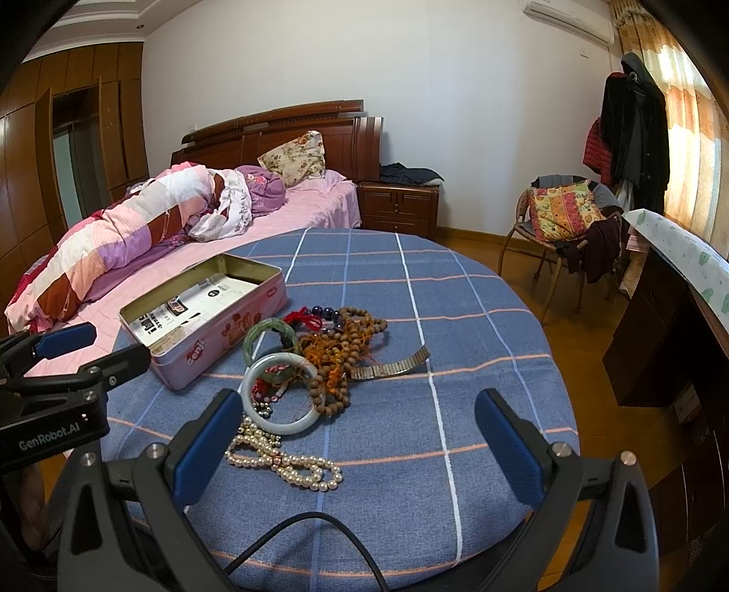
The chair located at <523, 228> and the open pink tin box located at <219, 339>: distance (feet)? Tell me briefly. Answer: I'd say 4.5 ft.
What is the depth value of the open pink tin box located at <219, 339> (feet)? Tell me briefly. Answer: Depth: 0.9 ft.
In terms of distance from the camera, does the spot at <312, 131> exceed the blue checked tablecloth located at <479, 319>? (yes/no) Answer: Yes.
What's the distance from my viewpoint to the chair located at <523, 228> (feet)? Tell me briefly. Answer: 3.8 ft.
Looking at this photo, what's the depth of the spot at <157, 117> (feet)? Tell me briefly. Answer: Its depth is about 6.1 ft.
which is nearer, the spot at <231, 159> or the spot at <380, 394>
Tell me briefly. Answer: Pretty sure it's the spot at <380, 394>.
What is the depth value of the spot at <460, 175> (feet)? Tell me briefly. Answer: The depth is 5.8 ft.
